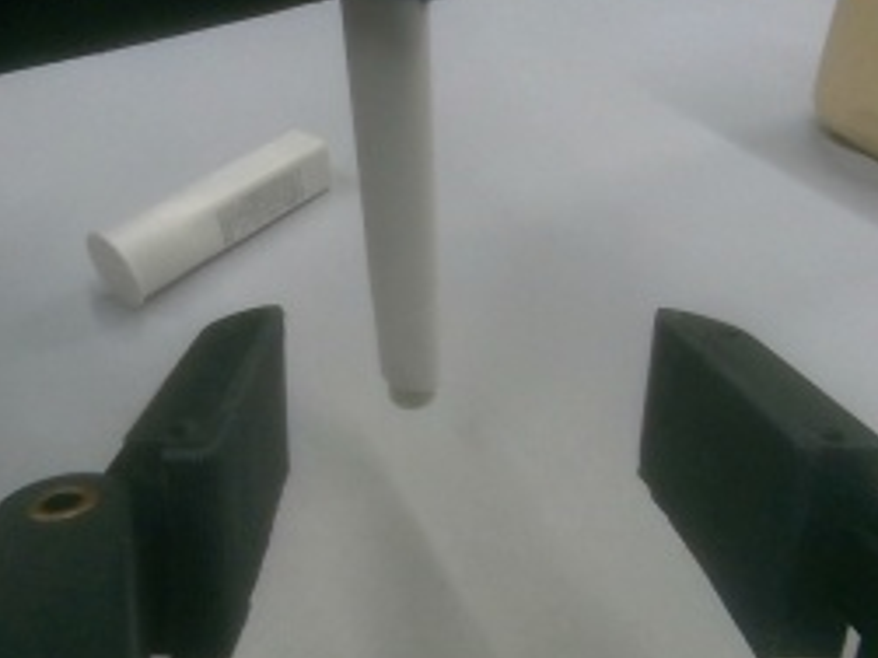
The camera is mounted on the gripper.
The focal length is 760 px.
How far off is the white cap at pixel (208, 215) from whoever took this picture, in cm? Roughly 25.2 centimeters
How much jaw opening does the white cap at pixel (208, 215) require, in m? Roughly 0.025 meters
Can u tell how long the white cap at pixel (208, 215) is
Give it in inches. Roughly 3.5 inches
